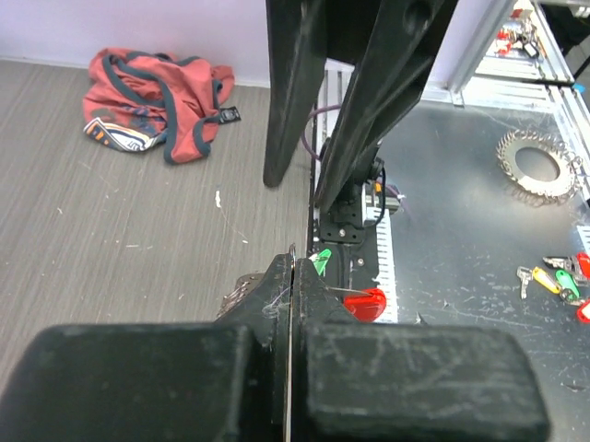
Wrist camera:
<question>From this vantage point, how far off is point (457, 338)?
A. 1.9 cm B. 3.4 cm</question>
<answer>B.</answer>
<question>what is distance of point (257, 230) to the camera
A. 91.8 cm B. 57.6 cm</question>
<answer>B.</answer>
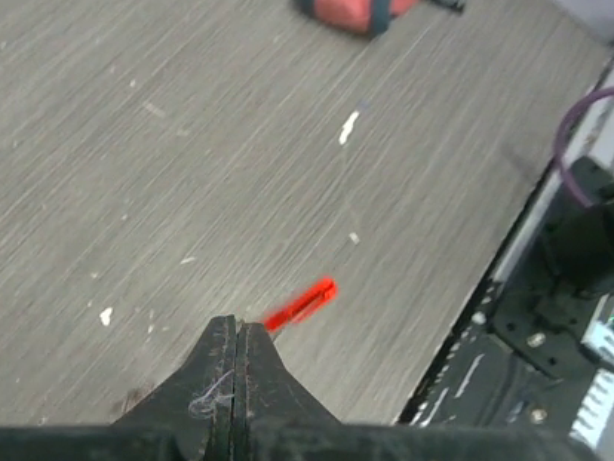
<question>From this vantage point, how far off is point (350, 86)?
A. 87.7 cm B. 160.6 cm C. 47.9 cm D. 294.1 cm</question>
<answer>C.</answer>
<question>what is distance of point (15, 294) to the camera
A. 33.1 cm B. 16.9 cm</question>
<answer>A.</answer>
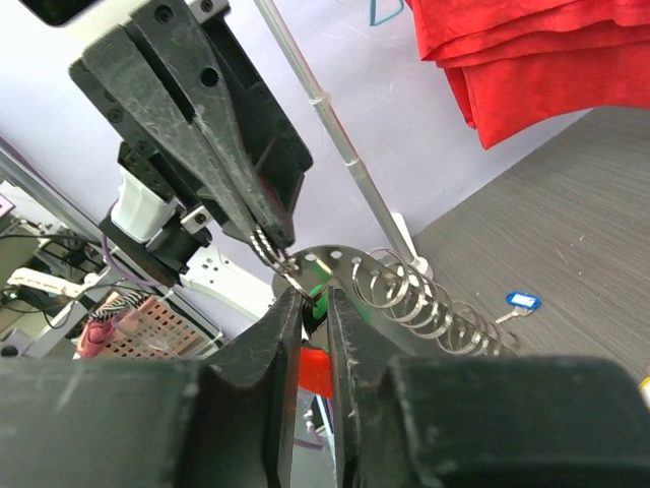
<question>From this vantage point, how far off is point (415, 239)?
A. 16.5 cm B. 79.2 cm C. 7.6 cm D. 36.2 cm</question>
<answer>B.</answer>
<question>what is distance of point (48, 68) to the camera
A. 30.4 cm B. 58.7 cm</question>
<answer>B.</answer>
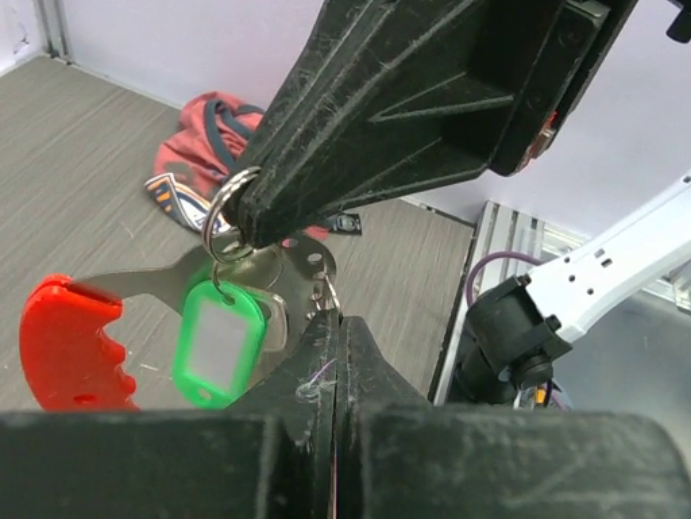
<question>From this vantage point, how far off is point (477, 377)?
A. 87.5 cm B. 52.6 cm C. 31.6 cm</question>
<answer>B.</answer>
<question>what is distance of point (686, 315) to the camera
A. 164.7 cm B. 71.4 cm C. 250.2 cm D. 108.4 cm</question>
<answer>B.</answer>
